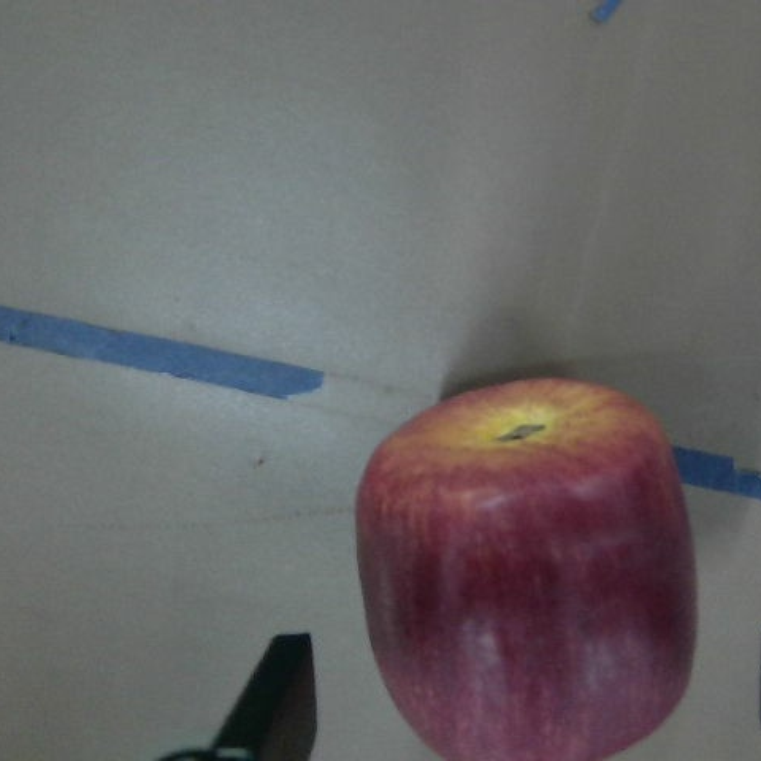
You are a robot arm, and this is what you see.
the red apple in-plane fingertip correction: 0.1 inches to the left and 1.2 inches up
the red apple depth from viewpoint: 5.0 inches
